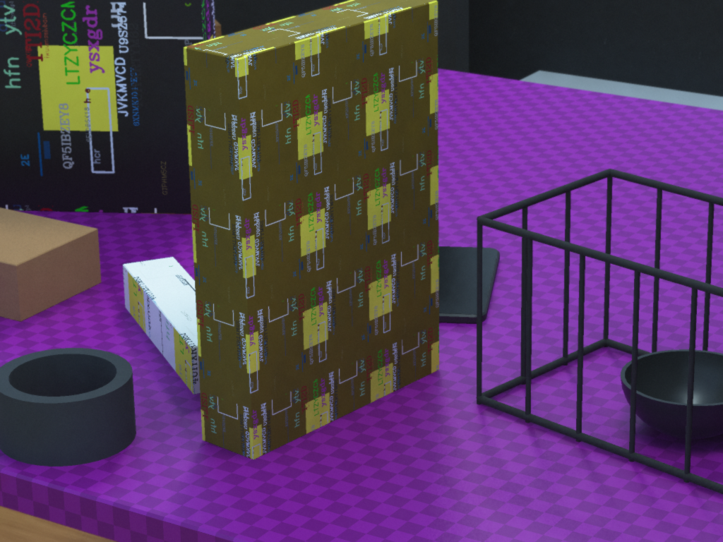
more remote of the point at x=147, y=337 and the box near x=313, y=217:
the point at x=147, y=337
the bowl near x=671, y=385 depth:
154 cm
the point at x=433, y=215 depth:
156 cm
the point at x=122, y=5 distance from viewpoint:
190 cm
